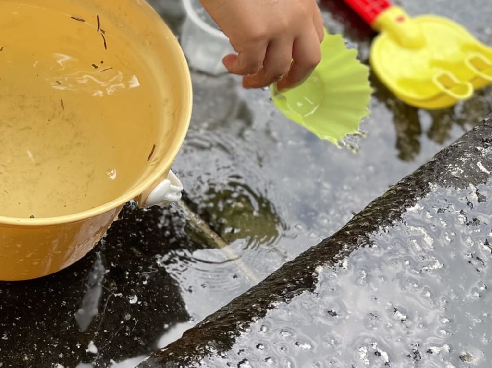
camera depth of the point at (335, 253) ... 51.0 centimeters
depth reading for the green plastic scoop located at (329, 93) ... 64.6 centimeters
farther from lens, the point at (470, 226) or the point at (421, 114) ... The point at (421, 114)
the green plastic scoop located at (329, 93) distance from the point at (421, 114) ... 12.8 centimeters
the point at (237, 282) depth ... 58.6 centimeters
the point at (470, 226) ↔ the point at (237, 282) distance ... 15.6 centimeters
